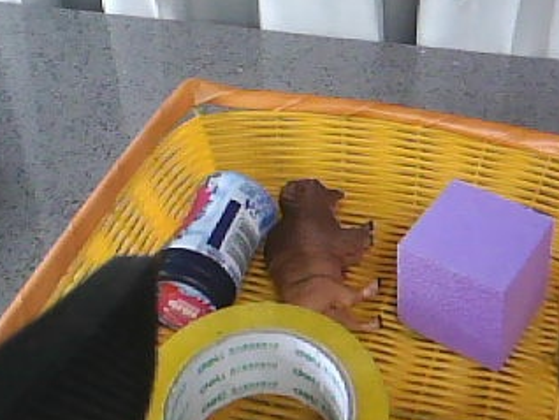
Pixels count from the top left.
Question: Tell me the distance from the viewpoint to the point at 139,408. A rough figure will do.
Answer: Close to 11 centimeters.

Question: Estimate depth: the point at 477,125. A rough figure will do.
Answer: Close to 50 centimeters.

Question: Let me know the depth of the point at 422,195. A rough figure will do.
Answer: Somewhere near 52 centimeters.

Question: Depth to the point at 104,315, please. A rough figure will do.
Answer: The depth is 10 centimeters.

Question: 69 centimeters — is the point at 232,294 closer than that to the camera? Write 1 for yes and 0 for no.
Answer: 1

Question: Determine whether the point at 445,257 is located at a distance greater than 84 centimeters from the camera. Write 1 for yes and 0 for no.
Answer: 0

